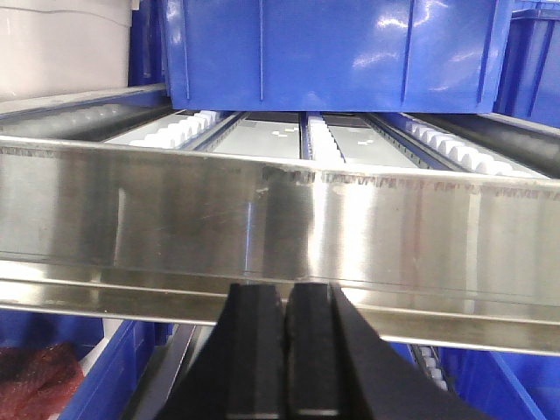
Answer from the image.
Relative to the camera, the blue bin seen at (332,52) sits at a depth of 0.551 metres.
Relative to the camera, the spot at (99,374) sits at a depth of 0.622 metres.
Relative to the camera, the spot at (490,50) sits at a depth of 0.534 metres.
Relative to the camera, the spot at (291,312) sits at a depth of 0.099 metres.
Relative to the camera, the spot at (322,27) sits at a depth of 0.541 metres.
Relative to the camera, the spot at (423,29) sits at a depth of 0.532 metres.
